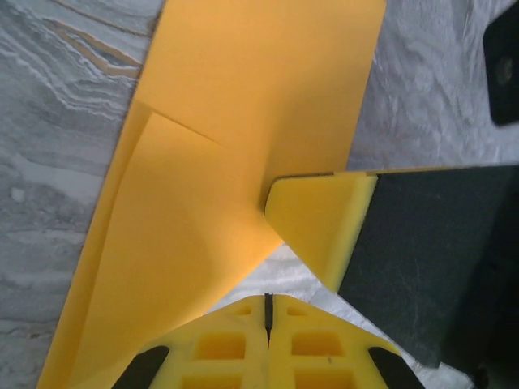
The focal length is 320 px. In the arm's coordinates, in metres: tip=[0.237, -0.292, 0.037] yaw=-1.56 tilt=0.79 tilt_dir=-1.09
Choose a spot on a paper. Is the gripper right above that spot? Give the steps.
Paper: pixel (243, 121)
Spot straight below the gripper: (222, 289)
Error right in the image ≈ 0.009 m
Error up in the image ≈ 0.058 m
Image right, in the arm's axes = (cos(yaw), sin(yaw)) = (cos(-1.56), sin(-1.56)) = (0.011, -1.000)
Image up, in the arm's axes = (-sin(yaw), cos(yaw)) = (1.000, 0.011)
Move = error right * image right + error up * image up = 0.009 * (0.011, -1.000) + 0.058 * (1.000, 0.011) = (0.058, -0.008) m
Goal = tip + move = (0.237, -0.292) + (0.058, -0.008) = (0.295, -0.300) m
Length of the move = sqrt(0.058^2 + (-0.008)^2) = 0.059 m
Lined up (within 0.02 m)? 0.059 >= 0.02, so no
